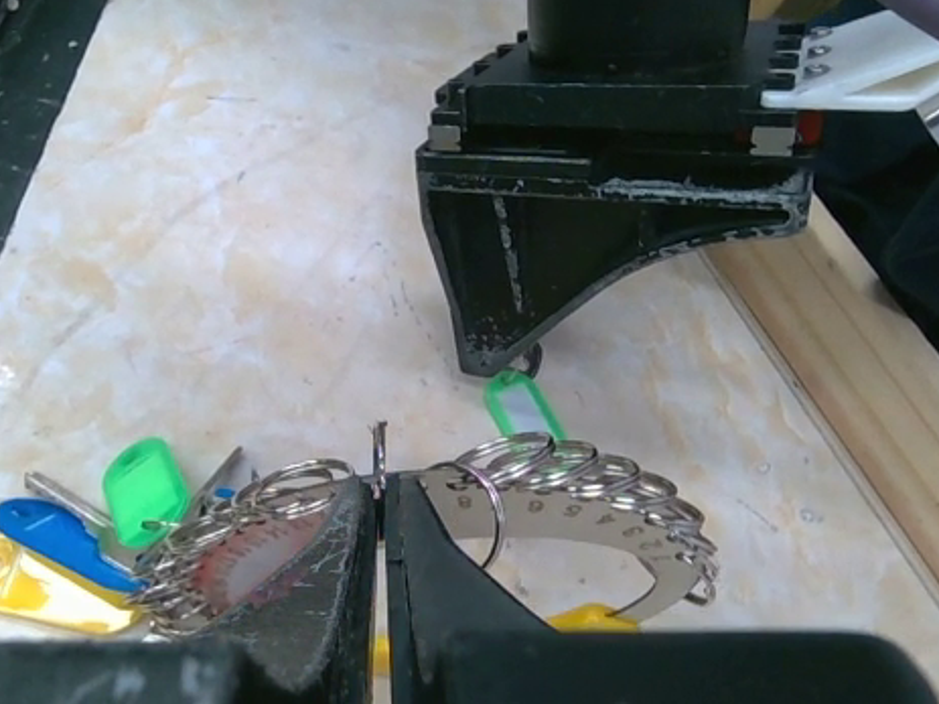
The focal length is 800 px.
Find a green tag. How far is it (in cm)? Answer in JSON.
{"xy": [147, 489], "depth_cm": 21.6}
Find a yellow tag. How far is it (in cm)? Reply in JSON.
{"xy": [11, 581], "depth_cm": 21.3}
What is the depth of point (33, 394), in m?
0.243
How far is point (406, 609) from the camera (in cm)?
8.8
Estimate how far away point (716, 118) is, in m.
0.180
